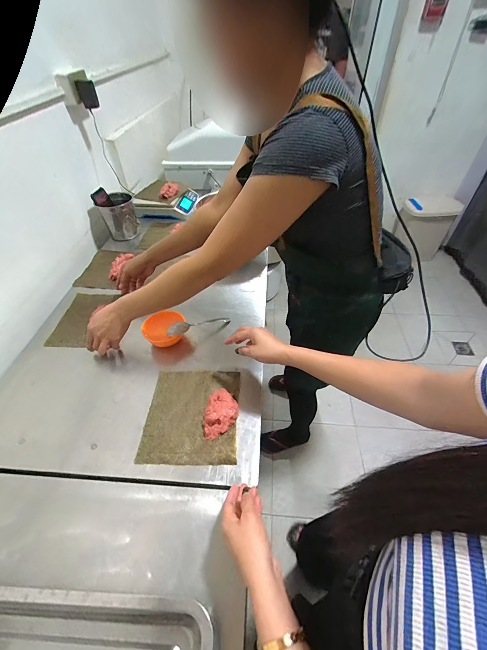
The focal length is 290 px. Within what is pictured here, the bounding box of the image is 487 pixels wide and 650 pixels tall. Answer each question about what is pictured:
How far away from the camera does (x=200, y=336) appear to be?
75.6 cm

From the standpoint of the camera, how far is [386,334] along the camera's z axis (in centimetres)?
195.9

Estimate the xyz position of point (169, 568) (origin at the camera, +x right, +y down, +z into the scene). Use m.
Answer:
(-0.113, 0.368, 0.435)

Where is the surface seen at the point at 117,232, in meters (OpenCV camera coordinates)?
(-0.469, -0.344, 1.074)

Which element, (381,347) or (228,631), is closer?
(228,631)

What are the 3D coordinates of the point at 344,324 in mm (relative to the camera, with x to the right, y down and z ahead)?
(279, -1, 791)

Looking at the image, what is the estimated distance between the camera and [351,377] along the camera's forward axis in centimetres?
44.4

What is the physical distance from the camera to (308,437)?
1.32 m

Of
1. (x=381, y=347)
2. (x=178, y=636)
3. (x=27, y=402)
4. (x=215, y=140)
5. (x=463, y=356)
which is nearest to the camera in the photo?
(x=178, y=636)

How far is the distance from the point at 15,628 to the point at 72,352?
48.9cm

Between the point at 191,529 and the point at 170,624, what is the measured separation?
110mm

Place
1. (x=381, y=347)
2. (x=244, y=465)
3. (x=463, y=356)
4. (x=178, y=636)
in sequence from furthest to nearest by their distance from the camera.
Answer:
(x=381, y=347) → (x=463, y=356) → (x=244, y=465) → (x=178, y=636)

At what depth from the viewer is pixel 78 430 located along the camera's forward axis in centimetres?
57.9

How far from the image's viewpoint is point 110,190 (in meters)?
1.09

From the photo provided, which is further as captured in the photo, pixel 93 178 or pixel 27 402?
pixel 93 178

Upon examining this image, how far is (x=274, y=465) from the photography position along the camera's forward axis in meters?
1.24

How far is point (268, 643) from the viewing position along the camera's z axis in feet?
0.91

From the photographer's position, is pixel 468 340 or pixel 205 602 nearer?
pixel 205 602

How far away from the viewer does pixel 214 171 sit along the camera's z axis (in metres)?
1.44

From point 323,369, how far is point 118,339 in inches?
18.03

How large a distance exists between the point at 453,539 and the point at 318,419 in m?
1.28

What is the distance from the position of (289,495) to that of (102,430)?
89.3cm

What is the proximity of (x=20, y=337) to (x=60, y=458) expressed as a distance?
1.566ft
